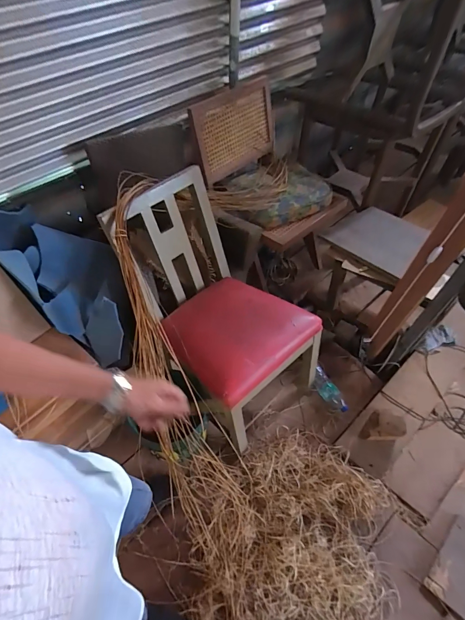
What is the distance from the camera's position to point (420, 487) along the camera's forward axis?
1.191m

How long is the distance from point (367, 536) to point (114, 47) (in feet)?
6.398

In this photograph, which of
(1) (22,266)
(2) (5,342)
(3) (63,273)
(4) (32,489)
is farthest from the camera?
(3) (63,273)

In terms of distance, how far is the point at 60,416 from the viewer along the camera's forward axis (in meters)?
1.125

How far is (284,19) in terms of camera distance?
71.37 inches

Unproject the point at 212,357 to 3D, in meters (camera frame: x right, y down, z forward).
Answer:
(-0.076, 0.180, 1.099)

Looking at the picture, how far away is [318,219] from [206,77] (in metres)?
0.873

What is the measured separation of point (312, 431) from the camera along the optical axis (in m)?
1.323

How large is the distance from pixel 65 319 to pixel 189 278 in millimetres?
503

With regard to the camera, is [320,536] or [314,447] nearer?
[320,536]

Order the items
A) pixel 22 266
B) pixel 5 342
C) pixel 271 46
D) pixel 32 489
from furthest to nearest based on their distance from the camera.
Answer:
pixel 271 46 → pixel 22 266 → pixel 5 342 → pixel 32 489

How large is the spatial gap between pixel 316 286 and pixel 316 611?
58.69 inches

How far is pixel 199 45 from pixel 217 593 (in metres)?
2.217

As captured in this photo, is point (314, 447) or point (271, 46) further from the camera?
point (271, 46)

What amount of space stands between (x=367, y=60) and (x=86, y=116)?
1263 mm

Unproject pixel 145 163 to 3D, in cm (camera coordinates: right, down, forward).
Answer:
(-41.0, -63.8, 153.9)

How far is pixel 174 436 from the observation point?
990 millimetres

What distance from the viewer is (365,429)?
1278 millimetres

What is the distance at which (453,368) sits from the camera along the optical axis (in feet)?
4.941

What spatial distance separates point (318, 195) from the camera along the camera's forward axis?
5.091 feet

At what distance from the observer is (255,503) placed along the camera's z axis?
43.83 inches

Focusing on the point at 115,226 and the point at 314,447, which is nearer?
the point at 115,226

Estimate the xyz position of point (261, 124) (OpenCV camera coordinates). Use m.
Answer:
(0.120, -0.850, 1.693)
